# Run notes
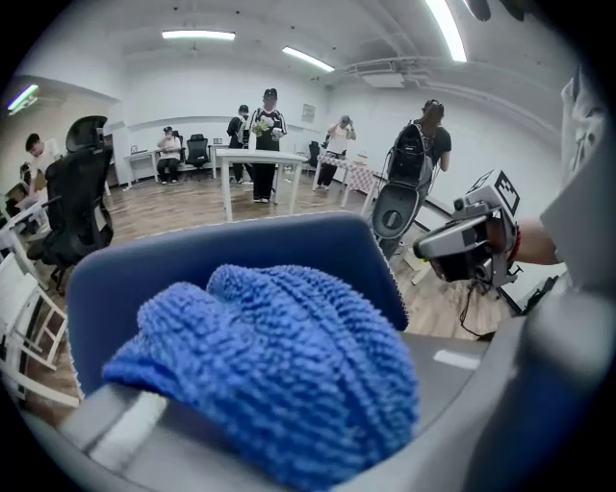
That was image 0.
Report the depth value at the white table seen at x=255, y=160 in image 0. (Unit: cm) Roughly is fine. about 124 centimetres
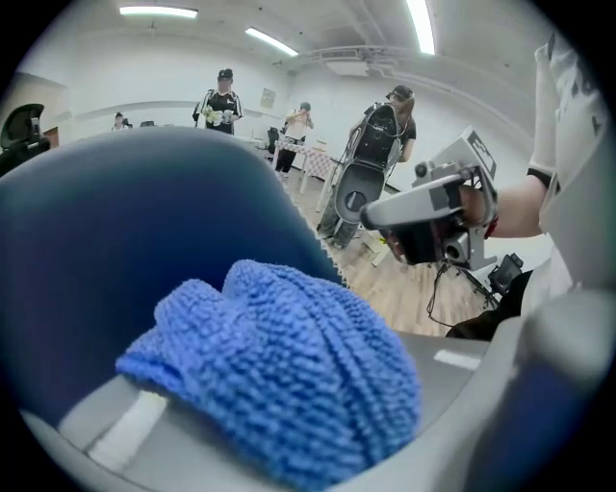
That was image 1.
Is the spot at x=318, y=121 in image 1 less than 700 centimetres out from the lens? yes
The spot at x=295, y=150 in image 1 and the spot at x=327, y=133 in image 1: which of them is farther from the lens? the spot at x=327, y=133 in image 1
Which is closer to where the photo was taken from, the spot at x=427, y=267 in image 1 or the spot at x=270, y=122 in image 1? the spot at x=427, y=267 in image 1
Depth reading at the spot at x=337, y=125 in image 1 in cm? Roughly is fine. about 301 centimetres
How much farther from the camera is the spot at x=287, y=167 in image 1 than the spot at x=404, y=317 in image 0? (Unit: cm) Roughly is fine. 291 centimetres
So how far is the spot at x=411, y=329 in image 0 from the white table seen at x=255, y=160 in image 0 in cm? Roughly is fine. about 195 centimetres
